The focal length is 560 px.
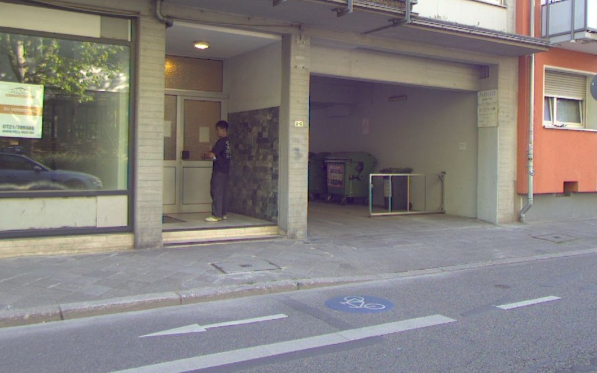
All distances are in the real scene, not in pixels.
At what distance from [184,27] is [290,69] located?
6.14 ft

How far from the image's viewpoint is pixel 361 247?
8.93 m

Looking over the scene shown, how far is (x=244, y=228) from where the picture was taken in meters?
9.42

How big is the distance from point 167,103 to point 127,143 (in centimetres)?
279

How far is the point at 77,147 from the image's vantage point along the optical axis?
11787 millimetres

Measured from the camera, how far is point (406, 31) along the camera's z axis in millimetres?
10083

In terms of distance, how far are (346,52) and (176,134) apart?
3675mm

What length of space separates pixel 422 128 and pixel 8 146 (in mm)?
14610

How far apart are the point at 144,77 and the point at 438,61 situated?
6593 mm

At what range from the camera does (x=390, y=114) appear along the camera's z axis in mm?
15220

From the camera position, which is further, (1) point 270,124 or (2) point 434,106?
(2) point 434,106

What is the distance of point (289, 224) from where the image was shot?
949 cm

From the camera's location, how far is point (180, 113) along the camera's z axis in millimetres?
10986

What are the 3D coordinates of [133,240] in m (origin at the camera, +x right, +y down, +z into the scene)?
(-2.43, 0.76, 8.15)

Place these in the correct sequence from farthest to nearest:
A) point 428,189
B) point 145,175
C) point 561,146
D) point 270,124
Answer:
point 428,189 > point 561,146 > point 270,124 > point 145,175

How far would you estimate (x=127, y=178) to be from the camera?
816cm

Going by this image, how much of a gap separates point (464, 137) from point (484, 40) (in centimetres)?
277

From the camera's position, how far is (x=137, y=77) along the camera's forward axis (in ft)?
26.3

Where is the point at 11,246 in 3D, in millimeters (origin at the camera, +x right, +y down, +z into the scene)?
(-3821, 759, 7347)

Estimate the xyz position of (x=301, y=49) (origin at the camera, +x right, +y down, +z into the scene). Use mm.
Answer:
(41, -2269, 9439)

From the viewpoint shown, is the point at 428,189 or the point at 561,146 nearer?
the point at 561,146

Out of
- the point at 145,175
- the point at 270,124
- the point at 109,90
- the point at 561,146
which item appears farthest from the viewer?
the point at 561,146

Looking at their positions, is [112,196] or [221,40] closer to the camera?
[112,196]
